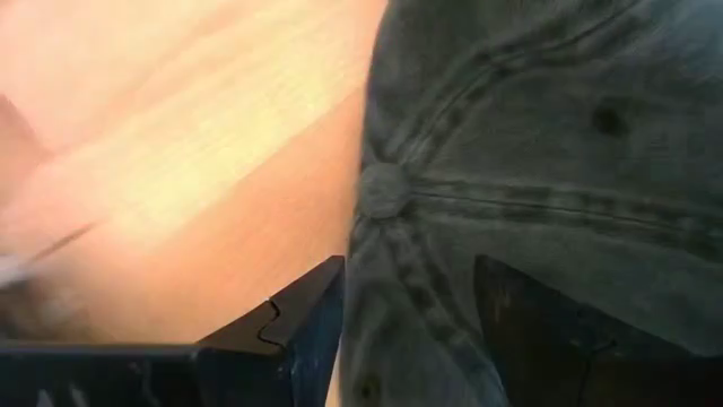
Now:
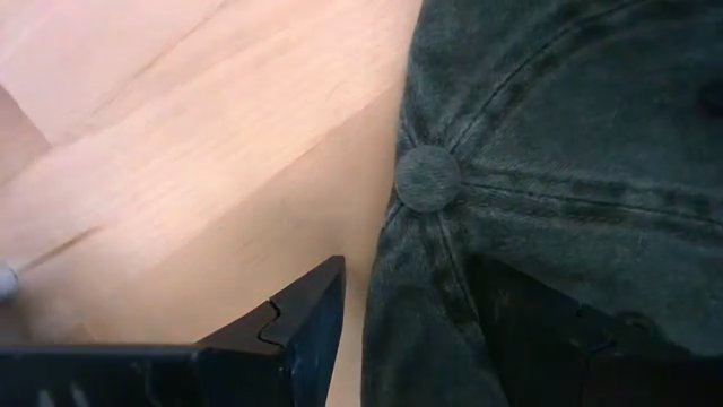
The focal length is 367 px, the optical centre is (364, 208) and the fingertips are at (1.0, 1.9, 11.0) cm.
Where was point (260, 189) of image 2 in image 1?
[232, 188]
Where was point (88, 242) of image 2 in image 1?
[85, 235]
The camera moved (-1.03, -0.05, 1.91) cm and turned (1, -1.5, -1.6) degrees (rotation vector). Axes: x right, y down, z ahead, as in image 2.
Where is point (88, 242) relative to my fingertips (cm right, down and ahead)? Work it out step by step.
Match in image 1: (85, 235)
Lens distortion: small, but the shift is too small to rely on once the turn is undone
Estimated depth: about 10.4 cm
Right of the camera = (x - centre x) * depth / focal length = (88 - 364) * 10.4 / 367 = -7.8 cm
Down from the camera = (y - centre y) * depth / focal length = (242 - 208) * 10.4 / 367 = 1.0 cm
Offset = (right, down, depth) - fingertips = (-7.8, 1.0, 10.4) - (1.0, 1.9, 11.0) = (-8.8, -0.9, -0.6) cm
Would closing now pinch that exact spot? no
